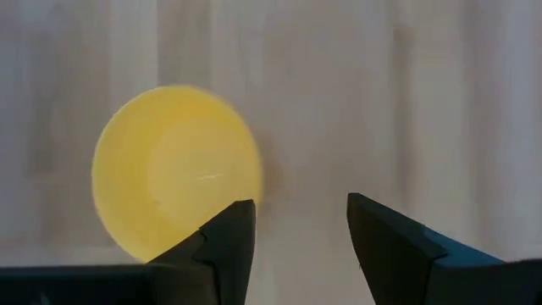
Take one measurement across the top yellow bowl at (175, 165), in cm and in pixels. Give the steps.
Real size ≈ 11.6 cm
Edges: (95, 203), (245, 124)
Size in pixels = sqrt((245 - 95)^2 + (203 - 124)^2) = 170 px
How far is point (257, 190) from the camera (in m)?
0.180
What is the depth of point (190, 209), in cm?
22.6
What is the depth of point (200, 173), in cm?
22.5
